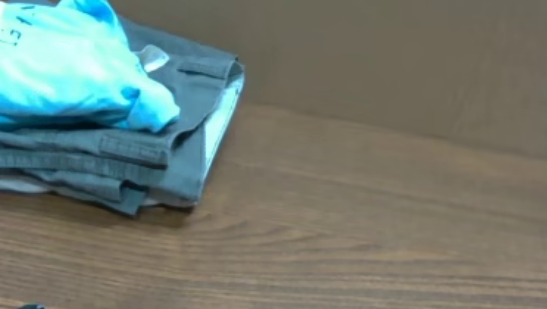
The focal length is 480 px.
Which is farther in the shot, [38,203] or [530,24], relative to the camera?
[530,24]

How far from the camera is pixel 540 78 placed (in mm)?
581

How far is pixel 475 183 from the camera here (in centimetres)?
54.2

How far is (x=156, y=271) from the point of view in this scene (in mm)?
335

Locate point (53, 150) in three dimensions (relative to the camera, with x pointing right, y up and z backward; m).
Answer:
(-0.156, 0.002, -0.343)

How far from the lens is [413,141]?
60.8 cm

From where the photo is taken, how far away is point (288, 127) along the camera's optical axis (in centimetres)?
57.5

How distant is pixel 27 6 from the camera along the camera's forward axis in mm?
443

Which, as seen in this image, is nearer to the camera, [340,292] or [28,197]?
[340,292]

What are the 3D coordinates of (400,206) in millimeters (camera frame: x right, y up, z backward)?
(126, -52, -468)

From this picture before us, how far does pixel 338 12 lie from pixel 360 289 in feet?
1.086

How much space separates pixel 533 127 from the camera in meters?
0.615

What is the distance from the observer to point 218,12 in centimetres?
56.6

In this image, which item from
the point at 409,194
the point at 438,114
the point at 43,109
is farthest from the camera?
the point at 438,114

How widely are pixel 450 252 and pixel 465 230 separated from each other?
0.046 metres

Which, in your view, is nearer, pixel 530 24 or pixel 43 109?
pixel 43 109

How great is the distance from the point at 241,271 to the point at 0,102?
0.202m

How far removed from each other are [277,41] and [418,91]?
0.617ft

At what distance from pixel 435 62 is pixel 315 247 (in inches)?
12.29

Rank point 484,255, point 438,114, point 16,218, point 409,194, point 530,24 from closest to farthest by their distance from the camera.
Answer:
point 16,218 < point 484,255 < point 409,194 < point 530,24 < point 438,114

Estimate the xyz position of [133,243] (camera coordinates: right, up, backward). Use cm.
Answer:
(-10.4, -6.6, -35.4)

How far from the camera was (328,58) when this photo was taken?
0.585 metres

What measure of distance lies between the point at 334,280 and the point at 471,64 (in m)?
0.356
